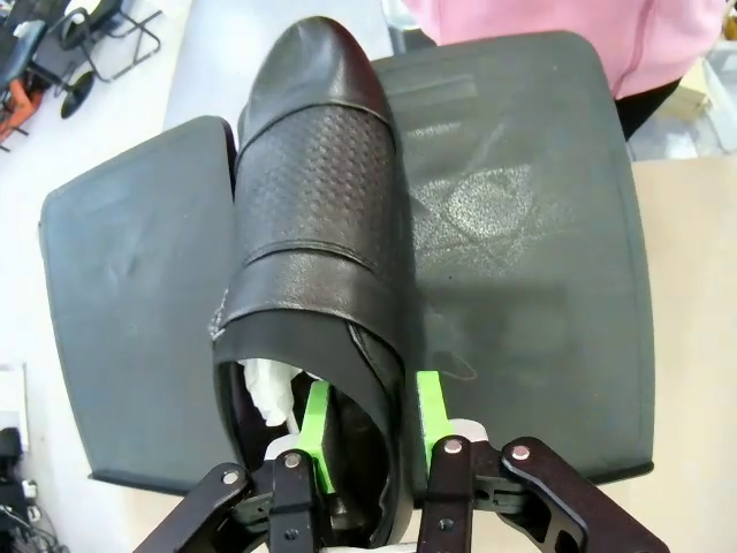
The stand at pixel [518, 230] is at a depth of 20.2 cm.
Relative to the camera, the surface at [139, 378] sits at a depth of 26.5 cm.
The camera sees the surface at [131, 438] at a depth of 27.2 cm.
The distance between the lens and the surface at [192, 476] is 26.0 cm.
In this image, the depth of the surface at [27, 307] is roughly 183.8 cm.
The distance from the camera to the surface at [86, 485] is 150.9 cm.
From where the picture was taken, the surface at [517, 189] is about 20.0 cm away.
